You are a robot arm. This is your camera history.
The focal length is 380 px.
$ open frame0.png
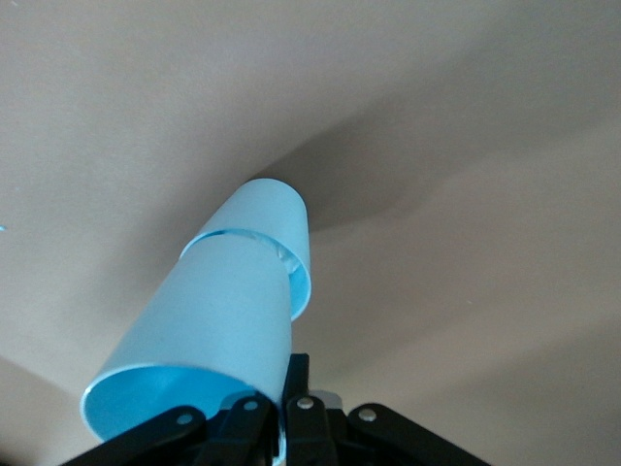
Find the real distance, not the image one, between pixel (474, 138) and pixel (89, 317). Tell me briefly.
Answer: About 14.1 in, straight-line.
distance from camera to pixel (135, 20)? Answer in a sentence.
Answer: That's 8.2 in.
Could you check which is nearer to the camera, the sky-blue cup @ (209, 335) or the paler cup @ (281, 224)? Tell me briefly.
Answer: Closer: the sky-blue cup
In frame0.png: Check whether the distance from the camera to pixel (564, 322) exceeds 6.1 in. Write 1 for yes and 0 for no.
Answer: 1
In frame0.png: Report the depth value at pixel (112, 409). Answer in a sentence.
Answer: It's about 5.5 in away.
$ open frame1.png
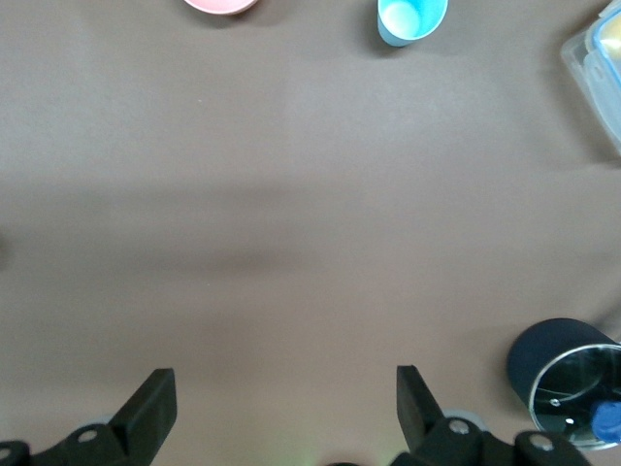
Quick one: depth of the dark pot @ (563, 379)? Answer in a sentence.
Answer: It's about 22.2 in away.
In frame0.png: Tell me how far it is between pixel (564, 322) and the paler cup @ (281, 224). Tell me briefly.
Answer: Best guess: 10.8 in.
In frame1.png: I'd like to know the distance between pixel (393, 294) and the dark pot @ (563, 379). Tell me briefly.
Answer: roughly 11.2 in
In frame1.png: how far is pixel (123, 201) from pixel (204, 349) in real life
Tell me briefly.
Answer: Looks like 10.7 in.
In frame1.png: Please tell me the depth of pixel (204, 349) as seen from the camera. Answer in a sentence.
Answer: That's 24.6 in.
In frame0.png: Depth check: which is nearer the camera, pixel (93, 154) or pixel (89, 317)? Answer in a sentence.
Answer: Pixel (93, 154) is nearer the lens.
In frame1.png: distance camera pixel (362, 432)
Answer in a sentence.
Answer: I'd estimate 25.7 in.
